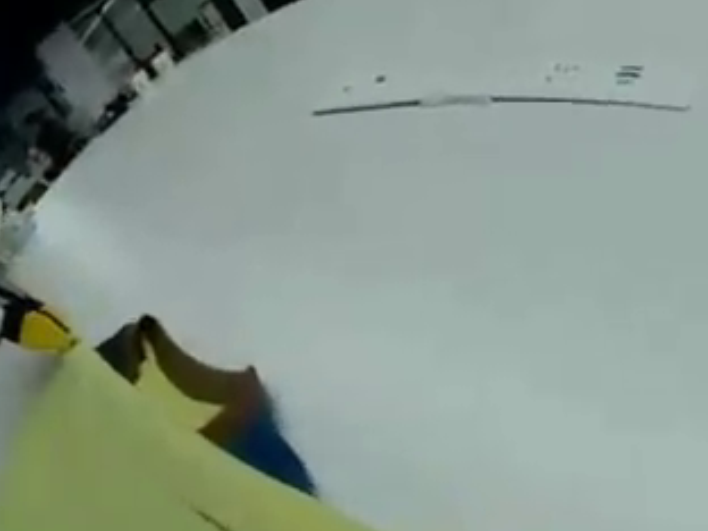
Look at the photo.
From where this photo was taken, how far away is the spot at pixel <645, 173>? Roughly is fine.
Roughly 18 centimetres.
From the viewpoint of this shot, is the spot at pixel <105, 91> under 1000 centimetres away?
Yes
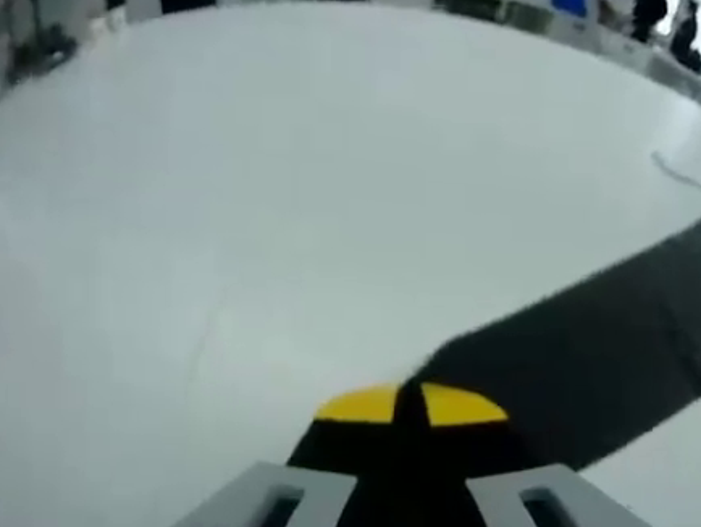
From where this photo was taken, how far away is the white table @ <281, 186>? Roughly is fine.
Roughly 25 centimetres.
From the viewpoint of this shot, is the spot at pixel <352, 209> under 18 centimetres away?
No
